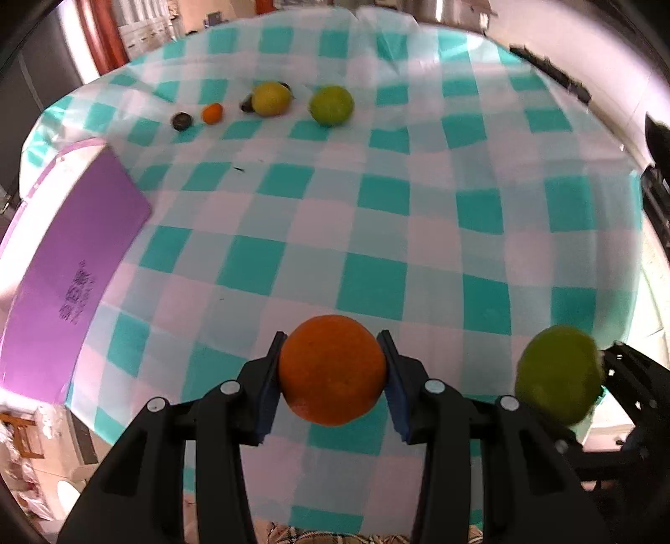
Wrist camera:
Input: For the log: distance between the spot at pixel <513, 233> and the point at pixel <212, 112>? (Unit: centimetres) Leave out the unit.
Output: 47.2
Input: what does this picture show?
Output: a black gripper holds a round orange fruit over a table with a teal and white checkered cover, with a few other fruits and a purple box around.
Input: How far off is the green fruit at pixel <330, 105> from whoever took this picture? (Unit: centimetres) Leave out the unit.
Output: 29.4
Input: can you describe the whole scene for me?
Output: a table is covered with a shiny teal and white checkered cloth, and a black two-fingered gripper is holding an orange fruit above it. a few small fruits in green, yellow, orange and dark colours sit toward the far side, and an open purple box is on the left. another gripper is on the right, next to a green fruit.
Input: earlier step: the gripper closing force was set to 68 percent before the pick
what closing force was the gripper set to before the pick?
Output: 68 percent
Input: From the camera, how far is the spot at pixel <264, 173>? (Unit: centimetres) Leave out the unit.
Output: 28.9
